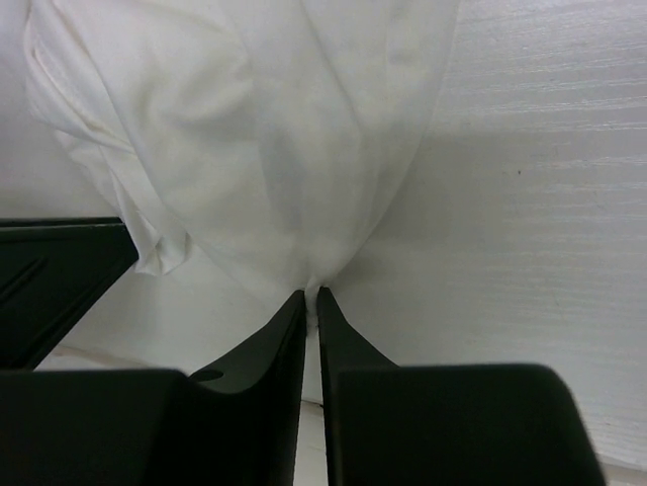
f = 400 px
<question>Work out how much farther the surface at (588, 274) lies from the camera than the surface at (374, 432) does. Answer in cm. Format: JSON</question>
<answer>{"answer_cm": 8.6}</answer>
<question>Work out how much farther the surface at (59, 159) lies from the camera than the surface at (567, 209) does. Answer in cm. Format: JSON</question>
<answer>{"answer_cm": 7.1}</answer>
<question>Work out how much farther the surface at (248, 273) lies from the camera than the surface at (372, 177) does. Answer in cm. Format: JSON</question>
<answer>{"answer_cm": 2.9}</answer>
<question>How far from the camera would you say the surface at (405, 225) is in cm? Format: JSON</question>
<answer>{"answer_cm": 13.2}</answer>
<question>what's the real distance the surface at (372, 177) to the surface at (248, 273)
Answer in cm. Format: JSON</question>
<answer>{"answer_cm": 6.3}</answer>
